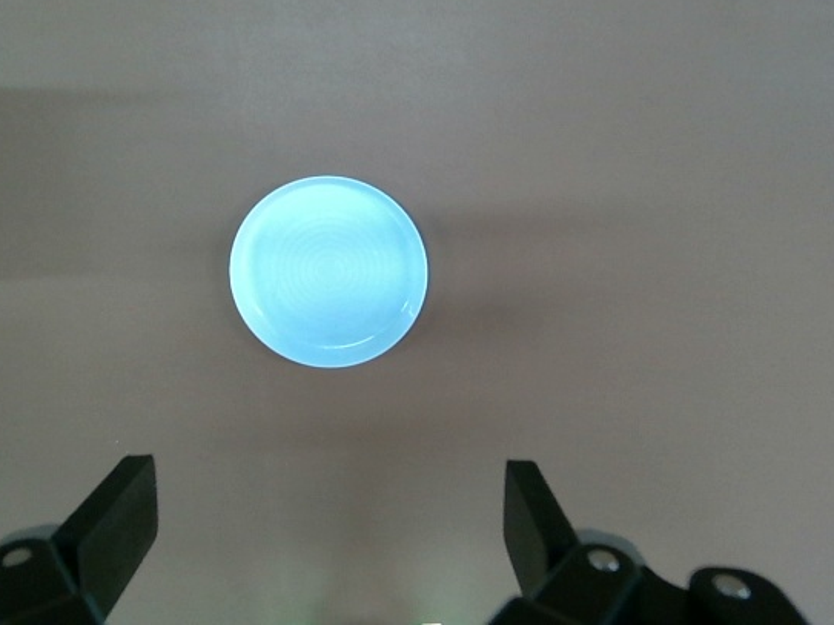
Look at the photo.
Question: Is the width of the plate above 0.12 meters?
(A) No (B) Yes
Answer: B

Question: In this picture, how far from the camera is the plate?
(A) 0.320 meters (B) 1.796 meters (C) 0.569 meters (D) 1.011 meters
Answer: C

